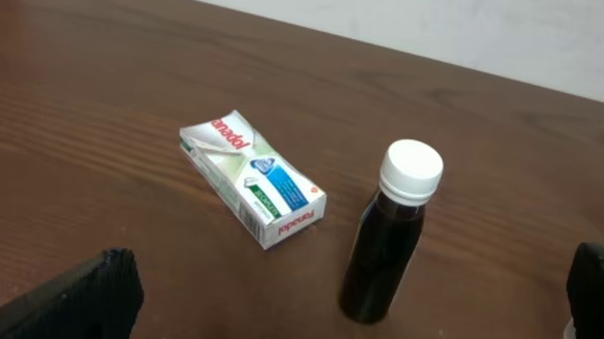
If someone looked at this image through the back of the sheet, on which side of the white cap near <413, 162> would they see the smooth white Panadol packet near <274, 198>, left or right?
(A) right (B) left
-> A
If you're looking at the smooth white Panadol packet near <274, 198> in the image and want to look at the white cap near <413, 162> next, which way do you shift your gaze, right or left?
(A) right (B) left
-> A
